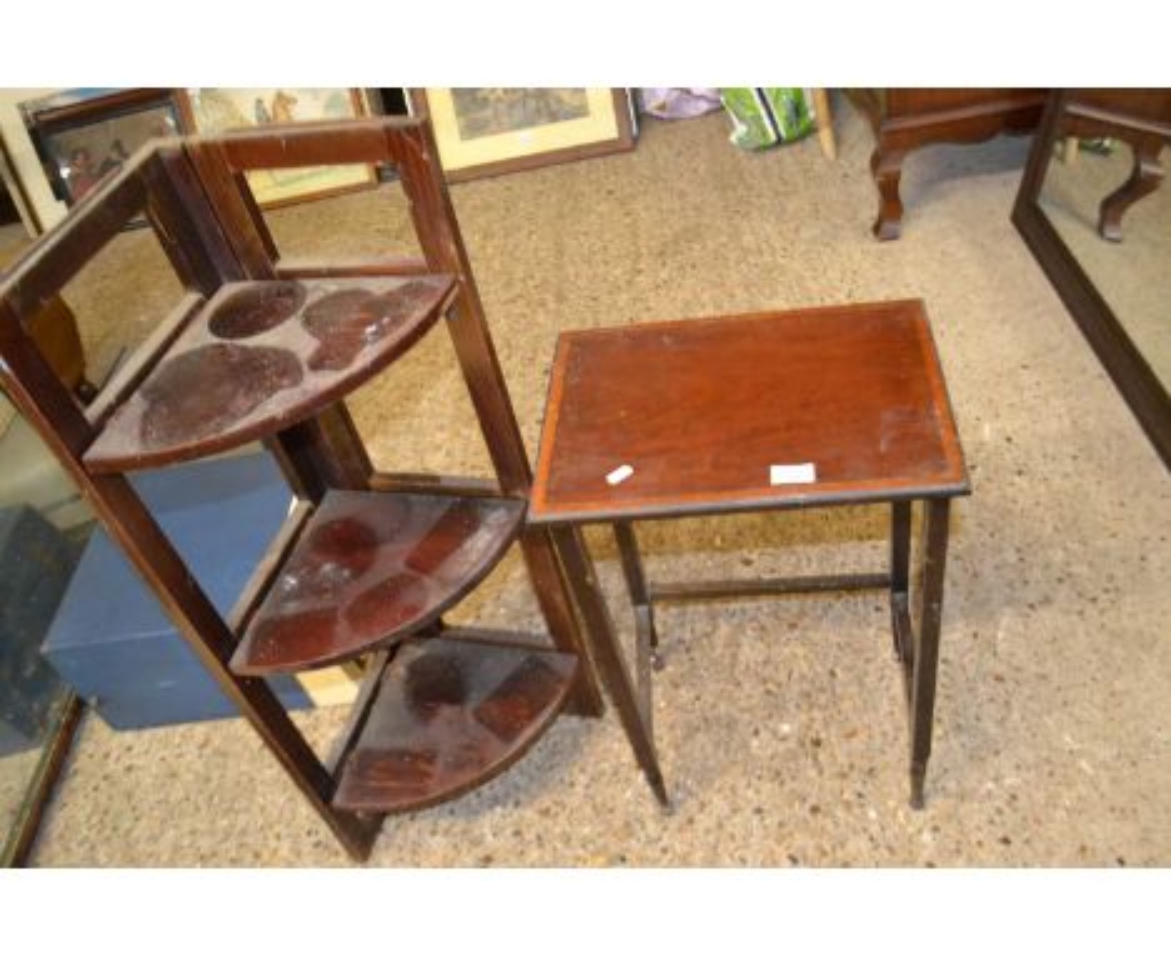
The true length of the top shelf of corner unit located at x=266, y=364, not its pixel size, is 0.4 metres.
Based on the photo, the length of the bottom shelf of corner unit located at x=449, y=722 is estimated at 0.3 metres.
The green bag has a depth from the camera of 3.0 metres.
